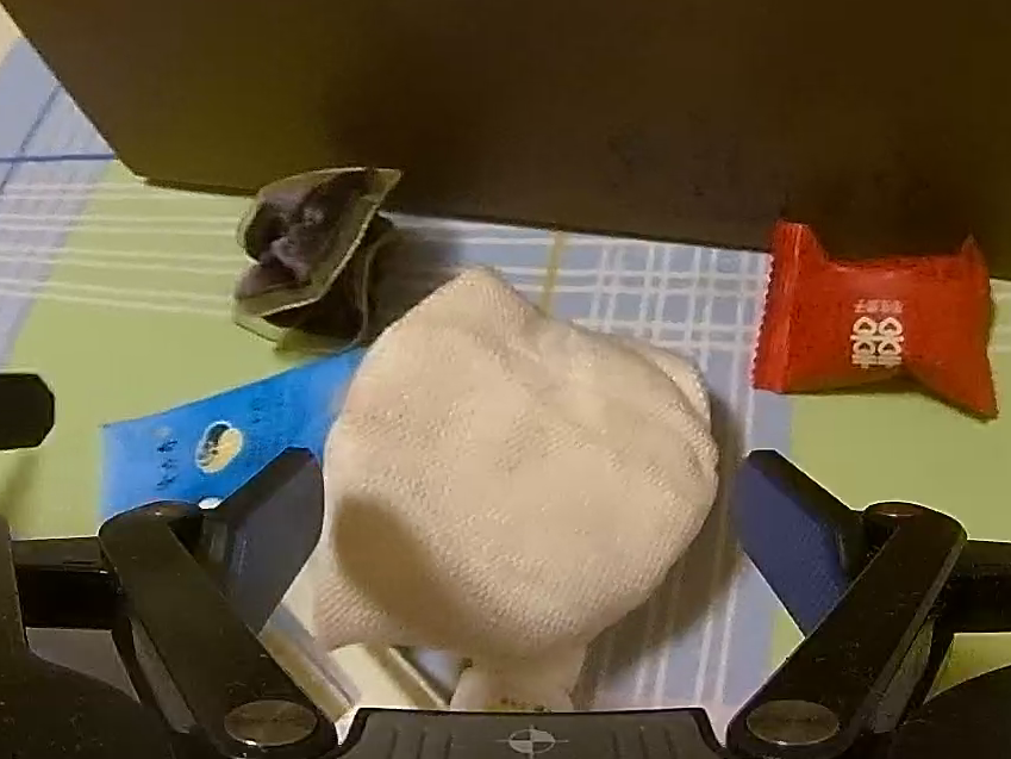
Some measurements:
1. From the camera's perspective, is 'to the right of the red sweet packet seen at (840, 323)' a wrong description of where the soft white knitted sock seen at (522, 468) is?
yes
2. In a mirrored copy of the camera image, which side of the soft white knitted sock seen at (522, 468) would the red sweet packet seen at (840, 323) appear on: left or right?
left
